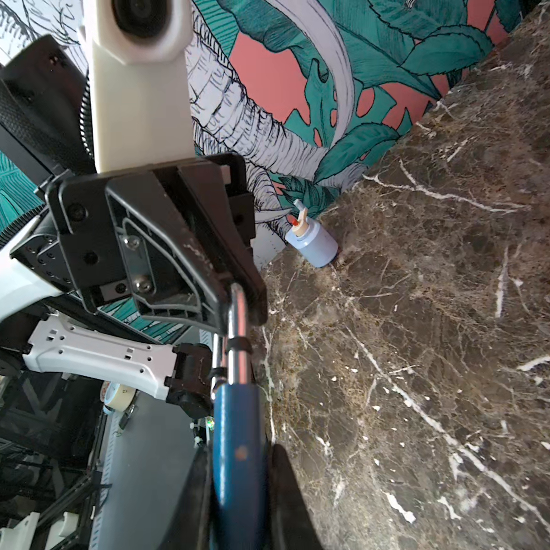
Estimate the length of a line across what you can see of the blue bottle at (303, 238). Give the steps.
Actual size ≈ 5.7 cm
Endpoints: (294, 247), (321, 224)
Size in the image = sqrt((321 - 294)^2 + (247 - 224)^2) = 35 px
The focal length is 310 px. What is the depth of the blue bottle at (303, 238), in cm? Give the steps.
Distance from the camera = focal length * actual size / size in the image = 310 * 5.7 / 35 = 50.5 cm
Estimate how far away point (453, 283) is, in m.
0.376
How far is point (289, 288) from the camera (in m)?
0.596
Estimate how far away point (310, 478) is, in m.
0.384
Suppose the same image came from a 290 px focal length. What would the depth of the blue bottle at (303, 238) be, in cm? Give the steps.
Distance from the camera = focal length * actual size / size in the image = 290 * 5.7 / 35 = 47.2 cm
